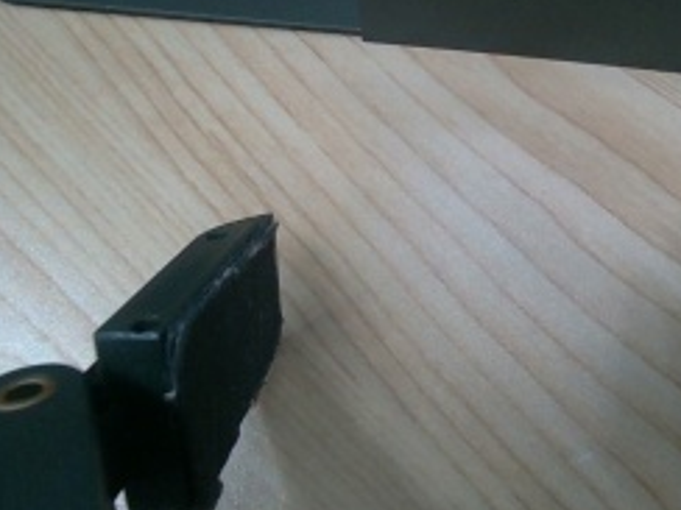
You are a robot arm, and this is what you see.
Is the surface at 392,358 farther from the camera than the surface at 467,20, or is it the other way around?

the surface at 467,20

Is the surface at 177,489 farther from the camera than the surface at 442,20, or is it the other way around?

the surface at 442,20

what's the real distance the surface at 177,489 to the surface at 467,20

10.3 cm

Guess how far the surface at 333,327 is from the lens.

10.8 cm

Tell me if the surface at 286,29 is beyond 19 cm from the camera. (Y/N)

N

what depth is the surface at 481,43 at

12.8 cm

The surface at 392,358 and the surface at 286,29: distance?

8.3 cm

